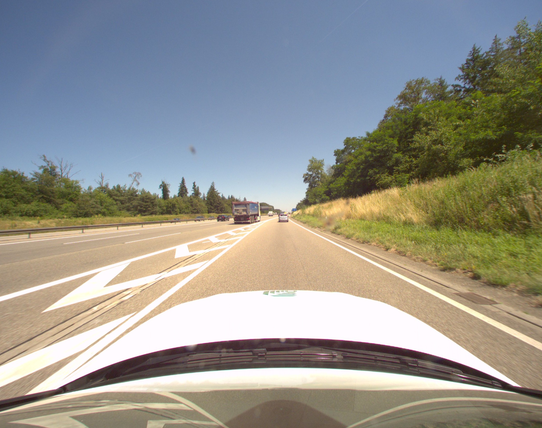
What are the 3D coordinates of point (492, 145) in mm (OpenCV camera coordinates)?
(13000, -3955, 11819)

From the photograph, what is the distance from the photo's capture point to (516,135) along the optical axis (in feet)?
30.7

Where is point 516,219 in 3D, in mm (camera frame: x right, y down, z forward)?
(6647, 132, 5460)

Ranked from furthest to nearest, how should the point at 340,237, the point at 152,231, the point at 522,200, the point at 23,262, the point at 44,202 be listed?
the point at 44,202 > the point at 152,231 > the point at 340,237 > the point at 23,262 > the point at 522,200

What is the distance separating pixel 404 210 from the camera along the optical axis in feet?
35.3

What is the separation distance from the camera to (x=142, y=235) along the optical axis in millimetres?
15677

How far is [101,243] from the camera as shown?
466 inches

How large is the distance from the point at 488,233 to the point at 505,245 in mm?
1133

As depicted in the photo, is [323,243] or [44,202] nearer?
[323,243]

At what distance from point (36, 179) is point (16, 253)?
85556 millimetres

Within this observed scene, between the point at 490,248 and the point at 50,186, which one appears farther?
the point at 50,186

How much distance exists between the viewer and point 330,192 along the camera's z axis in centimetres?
4422

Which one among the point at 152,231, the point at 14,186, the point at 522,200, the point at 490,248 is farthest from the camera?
the point at 14,186

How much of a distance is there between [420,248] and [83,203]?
7996 centimetres

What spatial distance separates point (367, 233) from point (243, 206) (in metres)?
20.3

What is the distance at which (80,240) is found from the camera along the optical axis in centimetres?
1335

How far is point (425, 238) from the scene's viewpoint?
713 centimetres

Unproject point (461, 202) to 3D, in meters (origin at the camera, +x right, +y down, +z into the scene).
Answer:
(6.89, -0.43, 7.31)

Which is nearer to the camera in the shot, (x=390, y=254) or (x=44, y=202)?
(x=390, y=254)

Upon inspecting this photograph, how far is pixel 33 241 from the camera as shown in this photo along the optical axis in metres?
13.4

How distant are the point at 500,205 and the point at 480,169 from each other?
3.55m

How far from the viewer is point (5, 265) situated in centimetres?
689

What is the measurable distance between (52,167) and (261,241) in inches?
4288
